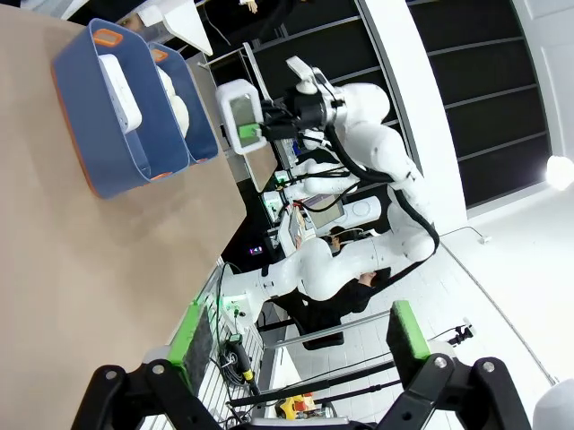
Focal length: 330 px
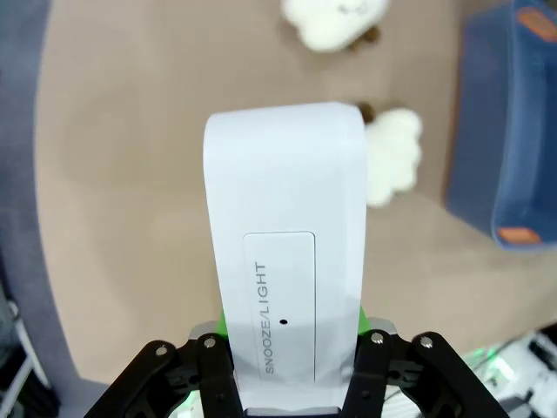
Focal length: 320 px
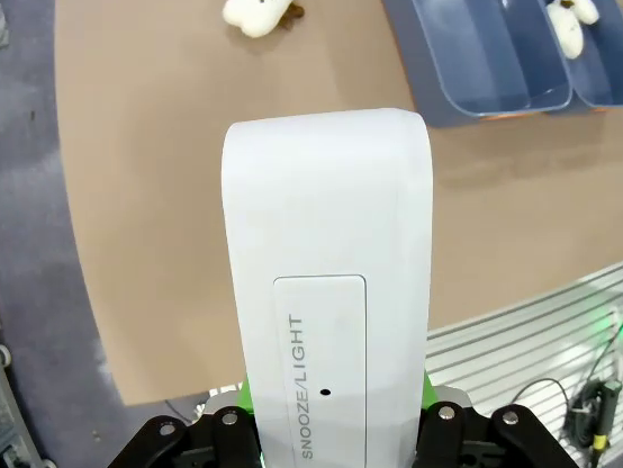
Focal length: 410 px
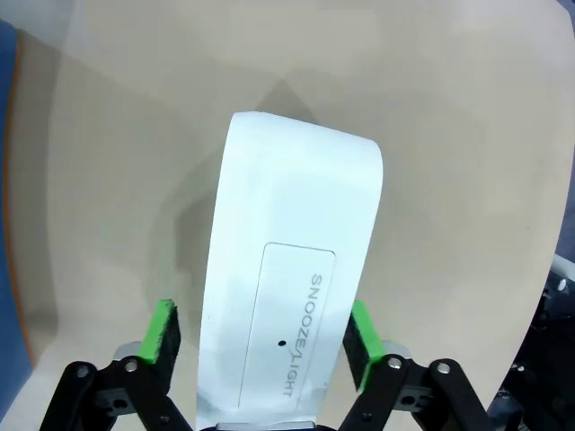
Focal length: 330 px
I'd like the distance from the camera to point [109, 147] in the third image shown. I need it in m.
approximately 0.44 m
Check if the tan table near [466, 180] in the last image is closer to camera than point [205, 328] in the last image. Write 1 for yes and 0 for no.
0
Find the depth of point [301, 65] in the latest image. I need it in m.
approximately 0.15 m
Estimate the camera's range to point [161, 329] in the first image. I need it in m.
approximately 0.48 m
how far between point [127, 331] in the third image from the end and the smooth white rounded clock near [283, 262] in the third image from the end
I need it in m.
approximately 0.30 m
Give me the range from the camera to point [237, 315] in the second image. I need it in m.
approximately 0.10 m
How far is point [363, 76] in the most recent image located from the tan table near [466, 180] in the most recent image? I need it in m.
approximately 0.08 m
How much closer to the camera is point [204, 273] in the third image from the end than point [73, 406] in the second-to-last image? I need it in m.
0.94 m
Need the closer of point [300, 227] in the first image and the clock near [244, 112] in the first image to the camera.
the clock near [244, 112] in the first image
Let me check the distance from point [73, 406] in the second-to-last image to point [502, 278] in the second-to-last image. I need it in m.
approximately 1.49 m
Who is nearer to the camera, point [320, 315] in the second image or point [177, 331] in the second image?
point [320, 315] in the second image
